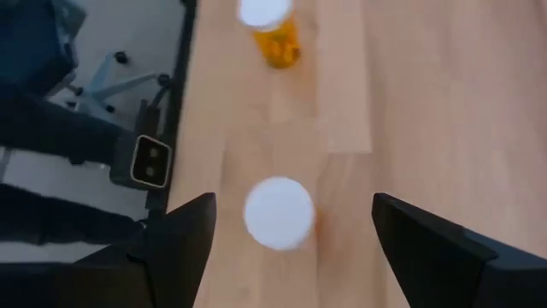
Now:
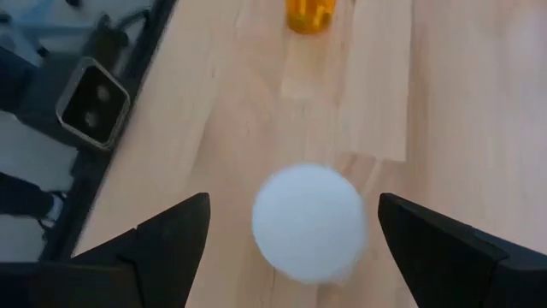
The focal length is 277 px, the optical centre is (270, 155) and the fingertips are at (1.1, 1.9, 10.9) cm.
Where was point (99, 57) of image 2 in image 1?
[147, 130]
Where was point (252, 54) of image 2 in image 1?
[247, 94]
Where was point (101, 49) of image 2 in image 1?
[147, 122]
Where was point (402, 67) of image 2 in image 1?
[362, 75]
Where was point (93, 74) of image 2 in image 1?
[145, 142]
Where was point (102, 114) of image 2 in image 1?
[156, 166]
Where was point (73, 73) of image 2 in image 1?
[135, 146]
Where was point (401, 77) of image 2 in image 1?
[361, 84]
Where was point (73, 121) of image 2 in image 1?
[140, 176]
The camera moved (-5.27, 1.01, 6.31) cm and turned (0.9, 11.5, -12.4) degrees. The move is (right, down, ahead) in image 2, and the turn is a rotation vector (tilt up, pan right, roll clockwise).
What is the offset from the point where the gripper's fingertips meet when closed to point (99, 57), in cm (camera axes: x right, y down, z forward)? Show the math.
Same point in image 1: (147, 130)
Lens distortion: small
Without the rotation = (147, 130) rotated by (-0.9, -11.5, 12.4) degrees = (83, 96)
Shift in y = 96 − 57 = 39 px
Pixels from centre = 96 − 155 = -59 px
Depth = (focal length × move down − pixels from centre × move ahead) / shift = (277 × 1.01 − (-59) × 6.31) / 39 = (279.77 − (-372.29)) / 39 = 652.06 / 39 = 16.7 cm
Right of the camera = (x − centre x) × depth / focal length = (99 − 270) × 16.7 / 277 = -10.3 cm
Down from the camera = (y − centre y) × depth / focal length = (57 − 155) × 16.7 / 277 = -5.9 cm
Offset = (right, down, depth) − fingertips = (-10.3, -5.9, 16.7) − (1.1, 1.9, 10.9) = (-11.4, -7.8, 5.8) cm
If I closed now, would that point be between the fingertips? no
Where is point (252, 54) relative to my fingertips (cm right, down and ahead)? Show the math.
Same point in image 1: (247, 94)
Lens distortion: small
Without the rotation = (247, 94) rotated by (-0.9, -11.5, 12.4) degrees = (204, 87)
Shift in x = 204 − 252 = -48 px
Pixels from centre = 204 − 270 = -66 px
Depth = (focal length × move right − pixels from centre × move ahead) / shift = (277 × (-5.27) − (-66) × 6.31) / (-48) = (-1459.79 − (-416.46)) / (-48) = -1043.33 / (-48) = 21.7 cm
Right of the camera = (x − centre x) × depth / focal length = (252 − 270) × 21.7 / 277 = -1.4 cm
Down from the camera = (y − centre y) × depth / focal length = (54 − 155) × 21.7 / 277 = -7.9 cm
Offset = (right, down, depth) − fingertips = (-1.4, -7.9, 21.7) − (1.1, 1.9, 10.9) = (-2.5, -9.8, 10.8) cm
If I closed now, would that point be between the fingertips? no
